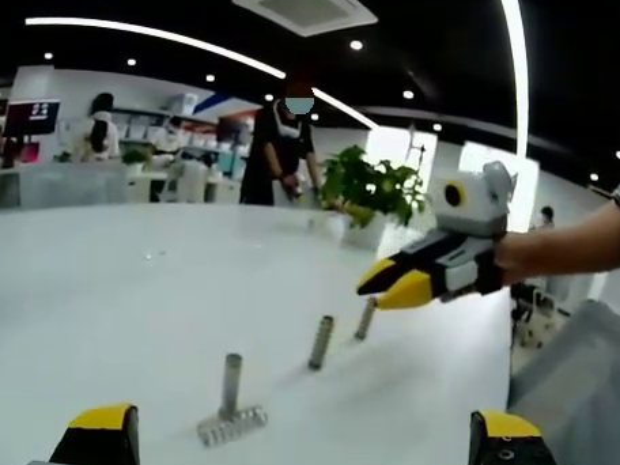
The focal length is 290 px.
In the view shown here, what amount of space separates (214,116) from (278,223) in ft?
14.999

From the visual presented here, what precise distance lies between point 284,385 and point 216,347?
0.273ft

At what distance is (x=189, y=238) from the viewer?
0.640 metres

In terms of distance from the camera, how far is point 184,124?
4.462 metres

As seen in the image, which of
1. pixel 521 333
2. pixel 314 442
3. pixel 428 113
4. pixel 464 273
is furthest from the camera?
pixel 428 113

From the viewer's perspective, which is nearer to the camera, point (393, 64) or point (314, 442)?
point (314, 442)

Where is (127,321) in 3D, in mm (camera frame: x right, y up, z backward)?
(-207, -92, -265)

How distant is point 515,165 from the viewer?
12.612 feet

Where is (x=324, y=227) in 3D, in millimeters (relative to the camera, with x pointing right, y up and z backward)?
(54, 19, -1104)

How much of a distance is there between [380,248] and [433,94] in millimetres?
4126

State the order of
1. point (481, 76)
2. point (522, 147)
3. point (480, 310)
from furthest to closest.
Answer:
point (522, 147) → point (481, 76) → point (480, 310)

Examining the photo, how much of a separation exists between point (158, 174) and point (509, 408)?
3.040 m

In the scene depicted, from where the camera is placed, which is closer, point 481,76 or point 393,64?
point 481,76

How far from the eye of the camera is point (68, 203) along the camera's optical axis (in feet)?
2.644

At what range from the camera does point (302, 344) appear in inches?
12.10

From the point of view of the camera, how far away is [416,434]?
0.190m

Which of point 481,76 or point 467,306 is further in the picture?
point 481,76

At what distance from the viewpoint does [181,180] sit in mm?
2621

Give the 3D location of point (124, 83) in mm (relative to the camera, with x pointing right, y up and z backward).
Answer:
(-3046, 2655, -3636)

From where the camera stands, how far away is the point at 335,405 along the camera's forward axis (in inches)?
8.52

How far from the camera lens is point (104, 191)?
0.920 meters

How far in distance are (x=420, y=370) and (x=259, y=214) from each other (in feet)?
3.240

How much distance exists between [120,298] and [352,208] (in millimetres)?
720
